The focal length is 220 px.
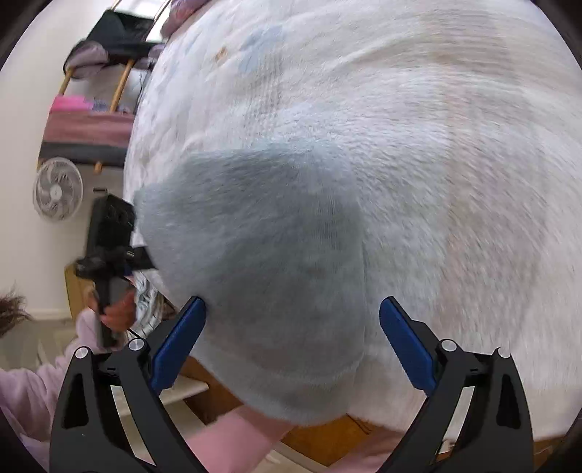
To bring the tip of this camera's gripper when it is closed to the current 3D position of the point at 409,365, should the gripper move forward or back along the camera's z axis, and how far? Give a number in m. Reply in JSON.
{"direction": "back", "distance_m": 0.062}

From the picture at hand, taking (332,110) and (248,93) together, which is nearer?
(332,110)

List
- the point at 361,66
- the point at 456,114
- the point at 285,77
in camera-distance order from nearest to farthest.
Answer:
1. the point at 456,114
2. the point at 361,66
3. the point at 285,77

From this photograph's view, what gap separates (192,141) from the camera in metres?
0.259

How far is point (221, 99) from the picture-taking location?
21.2cm

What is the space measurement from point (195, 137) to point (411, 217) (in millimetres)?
267

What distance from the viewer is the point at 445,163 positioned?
0.081 m

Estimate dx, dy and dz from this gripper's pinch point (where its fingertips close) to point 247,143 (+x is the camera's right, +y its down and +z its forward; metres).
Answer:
(-0.036, -0.120, 0.050)

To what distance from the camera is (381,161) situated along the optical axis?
10.4 cm

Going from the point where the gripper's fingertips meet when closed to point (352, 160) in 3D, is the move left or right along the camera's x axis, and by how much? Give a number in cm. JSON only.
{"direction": "right", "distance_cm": 3.3}

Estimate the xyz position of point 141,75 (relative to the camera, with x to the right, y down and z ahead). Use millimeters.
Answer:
(-1044, -1170, 1016)

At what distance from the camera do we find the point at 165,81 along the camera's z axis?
1.437ft

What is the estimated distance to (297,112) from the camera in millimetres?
143

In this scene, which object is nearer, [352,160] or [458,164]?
[458,164]

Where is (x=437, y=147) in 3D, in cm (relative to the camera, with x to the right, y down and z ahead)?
(6.9, -4.4, 8.3)

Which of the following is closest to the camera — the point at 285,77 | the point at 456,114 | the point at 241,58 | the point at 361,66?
the point at 456,114

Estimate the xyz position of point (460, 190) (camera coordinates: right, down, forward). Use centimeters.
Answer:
(7.5, -2.2, 7.7)

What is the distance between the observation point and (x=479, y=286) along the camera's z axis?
0.070 meters

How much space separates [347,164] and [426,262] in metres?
0.065

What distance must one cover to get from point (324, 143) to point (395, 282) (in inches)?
3.48

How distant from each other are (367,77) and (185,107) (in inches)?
12.20

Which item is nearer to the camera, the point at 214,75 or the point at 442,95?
the point at 442,95

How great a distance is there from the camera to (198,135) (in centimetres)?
24.8

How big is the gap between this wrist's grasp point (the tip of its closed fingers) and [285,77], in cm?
16.9

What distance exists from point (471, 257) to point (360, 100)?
0.331 feet

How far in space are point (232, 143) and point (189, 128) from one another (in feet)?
0.439

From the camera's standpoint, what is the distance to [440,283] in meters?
0.084
